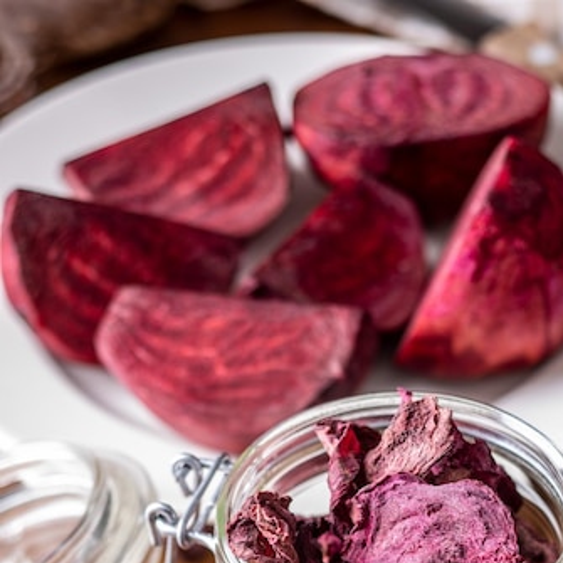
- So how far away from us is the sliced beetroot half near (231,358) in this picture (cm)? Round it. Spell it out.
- Sixty-one centimetres
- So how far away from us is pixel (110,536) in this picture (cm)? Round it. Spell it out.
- Fifty-three centimetres
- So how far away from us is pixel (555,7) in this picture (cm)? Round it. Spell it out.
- Seventy-nine centimetres
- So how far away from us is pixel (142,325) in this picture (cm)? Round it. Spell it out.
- Sixty-one centimetres
